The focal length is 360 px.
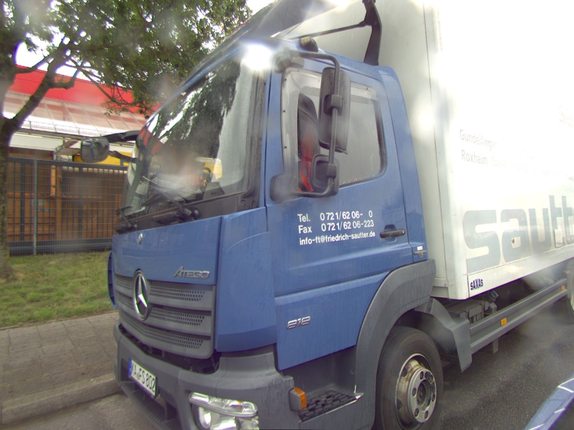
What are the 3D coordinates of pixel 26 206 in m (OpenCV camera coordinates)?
(-7.12, -0.21, 9.65)

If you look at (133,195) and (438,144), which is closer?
(438,144)

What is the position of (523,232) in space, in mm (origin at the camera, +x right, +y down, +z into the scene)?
(2198, 151, 3343)

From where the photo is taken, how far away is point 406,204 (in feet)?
7.97

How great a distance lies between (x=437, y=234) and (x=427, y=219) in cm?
14

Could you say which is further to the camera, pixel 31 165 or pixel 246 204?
pixel 31 165

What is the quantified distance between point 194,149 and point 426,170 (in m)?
2.30

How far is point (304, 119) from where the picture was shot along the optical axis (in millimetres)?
3375

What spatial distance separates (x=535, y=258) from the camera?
352 centimetres

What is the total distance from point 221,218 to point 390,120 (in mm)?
1404

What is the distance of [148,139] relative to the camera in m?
3.21

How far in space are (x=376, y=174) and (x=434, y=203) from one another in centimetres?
62

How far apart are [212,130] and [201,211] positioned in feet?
6.90

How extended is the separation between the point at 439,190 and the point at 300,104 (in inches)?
55.2

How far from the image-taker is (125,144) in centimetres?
316

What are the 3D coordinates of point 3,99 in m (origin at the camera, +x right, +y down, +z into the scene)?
(-4.90, -1.92, 6.09)

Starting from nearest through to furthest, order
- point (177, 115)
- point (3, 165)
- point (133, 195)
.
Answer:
1. point (177, 115)
2. point (133, 195)
3. point (3, 165)

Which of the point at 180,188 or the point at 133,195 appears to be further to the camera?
the point at 133,195

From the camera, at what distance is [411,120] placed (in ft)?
9.15

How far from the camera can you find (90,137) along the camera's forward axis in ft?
9.36

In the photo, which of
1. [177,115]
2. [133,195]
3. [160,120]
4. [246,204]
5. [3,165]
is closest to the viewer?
[246,204]

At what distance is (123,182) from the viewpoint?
10.5 feet

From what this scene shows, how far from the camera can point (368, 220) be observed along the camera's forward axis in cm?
230
